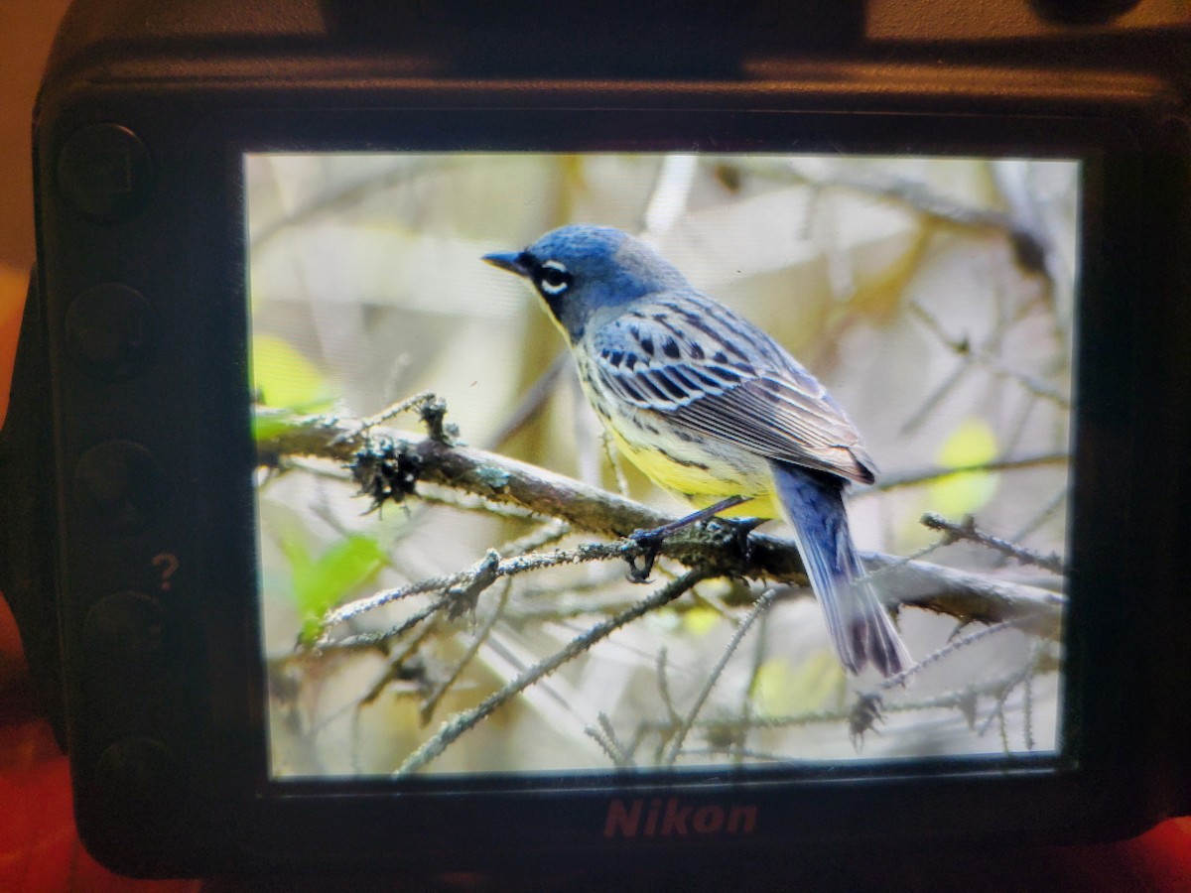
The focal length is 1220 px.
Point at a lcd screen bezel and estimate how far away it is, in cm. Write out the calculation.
Pixel: (725, 137)
Edges: (238, 430), (1124, 451)
Size in the image = sqrt((1124 - 238)**2 + (451 - 430)**2) = 886 px
Real size ~ 6.5 cm
Depth = focal length * real size / size in the image = 1220 * 6.5 / 886 = 9.0 cm
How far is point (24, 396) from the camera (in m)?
0.092
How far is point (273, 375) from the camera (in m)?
0.089
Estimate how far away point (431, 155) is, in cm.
8.7
